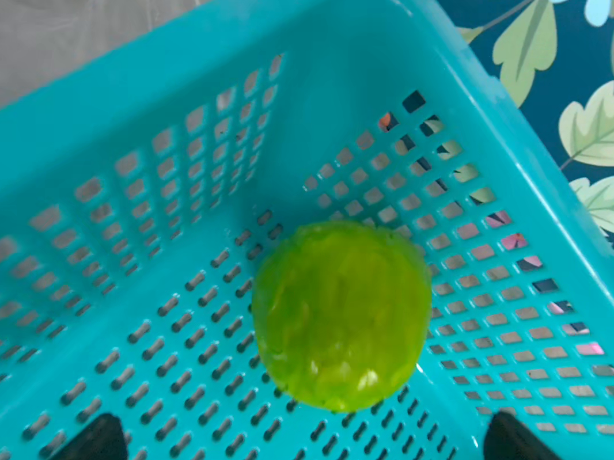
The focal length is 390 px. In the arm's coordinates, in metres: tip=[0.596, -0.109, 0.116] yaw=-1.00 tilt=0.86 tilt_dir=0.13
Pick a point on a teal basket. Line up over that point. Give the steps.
Teal basket: at (347, 44)
Where the gripper would land: (224, 388)
Offset right in the image ≈ 0.013 m
Offset up in the image ≈ 0.111 m
Image right, in the arm's axes = (cos(yaw), sin(yaw)) = (cos(-1.00), sin(-1.00)) = (0.540, -0.841)
Image up, in the arm's axes = (-sin(yaw), cos(yaw)) = (0.841, 0.540)
Move = offset right × image right + offset up × image up = 0.013 × (0.540, -0.841) + 0.111 × (0.841, 0.540) = (0.100, 0.049) m
Target = tip + move = (0.596, -0.109) + (0.100, 0.049) = (0.696, -0.060) m
Length of the move = √(0.100² + 0.049²) = 0.111 m
Already lined up (within 0.02 m)? 0.111 ≥ 0.02, so no
